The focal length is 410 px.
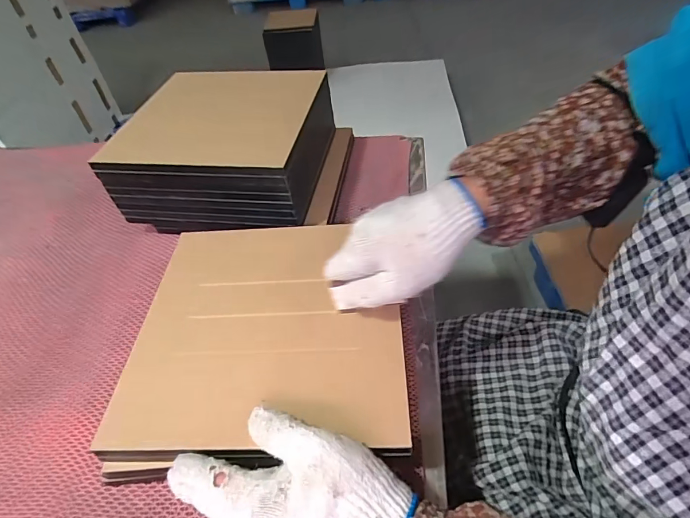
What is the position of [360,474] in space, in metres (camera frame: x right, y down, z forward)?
(0.010, 0.142, 0.270)

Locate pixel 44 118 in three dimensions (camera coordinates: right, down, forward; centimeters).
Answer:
(-108.2, -50.4, 147.9)

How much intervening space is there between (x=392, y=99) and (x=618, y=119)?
6.229 ft

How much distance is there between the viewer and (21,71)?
4.573ft

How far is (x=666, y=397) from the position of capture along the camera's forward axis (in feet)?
0.814

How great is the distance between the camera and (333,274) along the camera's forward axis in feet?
1.165

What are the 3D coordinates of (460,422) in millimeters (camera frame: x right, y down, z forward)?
(131, 185, 467)

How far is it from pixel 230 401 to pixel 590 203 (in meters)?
0.354

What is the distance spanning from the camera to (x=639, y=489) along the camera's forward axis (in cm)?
26.9

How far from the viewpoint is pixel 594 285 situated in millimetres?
1019

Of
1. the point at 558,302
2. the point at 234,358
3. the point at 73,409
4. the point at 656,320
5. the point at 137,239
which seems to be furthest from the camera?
the point at 558,302

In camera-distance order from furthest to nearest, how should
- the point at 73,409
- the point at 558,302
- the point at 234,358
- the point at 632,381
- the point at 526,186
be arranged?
the point at 558,302 → the point at 73,409 → the point at 234,358 → the point at 526,186 → the point at 632,381

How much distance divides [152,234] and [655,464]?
580 mm

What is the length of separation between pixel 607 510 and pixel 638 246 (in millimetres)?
244

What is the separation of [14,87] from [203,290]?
1.488m

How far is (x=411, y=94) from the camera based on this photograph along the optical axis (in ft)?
6.943

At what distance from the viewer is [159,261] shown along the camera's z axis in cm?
53.5

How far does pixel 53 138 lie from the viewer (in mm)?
1516

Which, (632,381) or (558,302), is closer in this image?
(632,381)

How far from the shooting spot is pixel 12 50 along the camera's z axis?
4.439 ft

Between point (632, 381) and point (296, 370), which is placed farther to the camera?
point (296, 370)

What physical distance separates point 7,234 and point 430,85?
6.383 ft

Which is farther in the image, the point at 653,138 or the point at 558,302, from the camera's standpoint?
the point at 558,302
